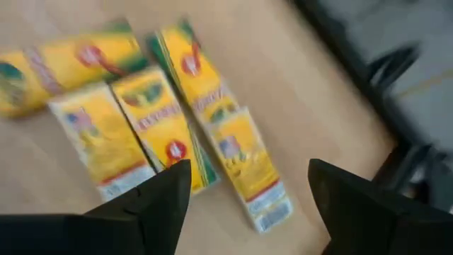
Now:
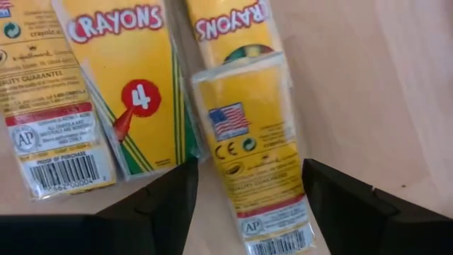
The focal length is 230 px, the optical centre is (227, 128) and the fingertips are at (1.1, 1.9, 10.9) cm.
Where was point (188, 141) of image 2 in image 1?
[209, 172]
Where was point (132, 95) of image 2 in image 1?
[171, 150]
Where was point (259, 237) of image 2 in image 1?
[261, 212]
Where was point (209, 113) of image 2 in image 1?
[219, 146]
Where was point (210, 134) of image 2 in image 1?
[222, 158]
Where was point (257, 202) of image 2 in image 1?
[256, 189]
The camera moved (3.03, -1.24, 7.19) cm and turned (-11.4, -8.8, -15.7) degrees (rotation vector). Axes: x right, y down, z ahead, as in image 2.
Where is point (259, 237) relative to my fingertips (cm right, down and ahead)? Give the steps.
Match in image 1: (261, 212)
Lens distortion: small
With the camera's turn undone = (261, 212) rotated by (11.4, 8.8, 15.7) degrees = (277, 176)
Shift in y = 176 - 237 = -61 px
Pixels from centre = 176 - 128 = 48 px
Depth = (focal length * move down - pixels from centre * move ahead) / shift = (230 * (-1.24) - 48 * 7.19) / (-61) = (-285.2 - 345.12) / (-61) = -630.32 / (-61) = 10.3 cm
Right of the camera = (x - centre x) * depth / focal length = (259 - 227) * 10.3 / 230 = 1.4 cm
Down from the camera = (y - centre y) * depth / focal length = (237 - 128) * 10.3 / 230 = 4.9 cm
From the fingertips = (right, down, depth) - fingertips = (1.4, 4.9, 10.3) - (1.1, 1.9, 10.9) = (0.3, 3.0, -0.6) cm
Would the fingertips close on that exact spot? no
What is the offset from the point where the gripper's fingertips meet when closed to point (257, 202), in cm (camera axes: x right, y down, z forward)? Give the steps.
Match in image 1: (256, 189)
Lens distortion: small
With the camera's turn undone = (256, 189) rotated by (11.4, 8.8, 15.7) degrees = (279, 154)
Shift in y = 154 - 202 = -48 px
Pixels from centre = 154 - 128 = 26 px
Depth = (focal length * move down - pixels from centre * move ahead) / shift = (230 * (-1.24) - 26 * 7.19) / (-48) = (-285.2 - 186.94) / (-48) = -472.14 / (-48) = 9.8 cm
Right of the camera = (x - centre x) * depth / focal length = (257 - 227) * 9.8 / 230 = 1.3 cm
Down from the camera = (y - centre y) * depth / focal length = (202 - 128) * 9.8 / 230 = 3.2 cm
From the fingertips = (right, down, depth) - fingertips = (1.3, 3.2, 9.8) - (1.1, 1.9, 10.9) = (0.2, 1.3, -1.1) cm
Would the fingertips close on that exact spot? yes
